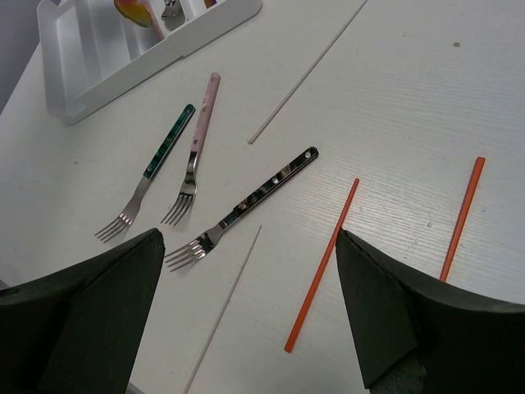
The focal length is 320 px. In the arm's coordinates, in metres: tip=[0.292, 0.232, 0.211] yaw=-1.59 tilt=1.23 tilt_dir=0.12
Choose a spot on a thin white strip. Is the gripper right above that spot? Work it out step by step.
Thin white strip: at (207, 345)
Going straight down, the gripper lands at: (323, 275)
Gap right in the image ≈ -0.130 m
Gap up in the image ≈ -0.072 m
Image right, in the arm's axes = (cos(yaw), sin(yaw)) = (cos(-1.59), sin(-1.59)) = (-0.019, -1.000)
Image up, in the arm's axes = (-sin(yaw), cos(yaw)) = (1.000, -0.019)
Move = gap right × image right + gap up × image up = -0.130 × (-0.019, -1.000) + (-0.072) × (1.000, -0.019) = (-0.070, 0.131) m
Target = tip + move = (0.292, 0.232) + (-0.070, 0.131) = (0.222, 0.363) m
Distance to move = √((-0.070)² + 0.131²) = 0.149 m
Lined up (within 0.02 m)? 0.149 ≥ 0.02, so no
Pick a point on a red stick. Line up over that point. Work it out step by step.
Red stick: at (301, 316)
Going straight down, the gripper lands at: (323, 275)
Gap right in the image ≈ -0.024 m
Gap up in the image ≈ -0.039 m
Image right, in the arm's axes = (cos(yaw), sin(yaw)) = (cos(-1.59), sin(-1.59)) = (-0.019, -1.000)
Image up, in the arm's axes = (-sin(yaw), cos(yaw)) = (1.000, -0.019)
Move = gap right × image right + gap up × image up = -0.024 × (-0.019, -1.000) + (-0.039) × (1.000, -0.019) = (-0.039, 0.025) m
Target = tip + move = (0.292, 0.232) + (-0.039, 0.025) = (0.253, 0.257) m
Distance to move = √((-0.039)² + 0.025²) = 0.046 m
Lined up before the move (within 0.02 m)? 0.046 ≥ 0.02, so no
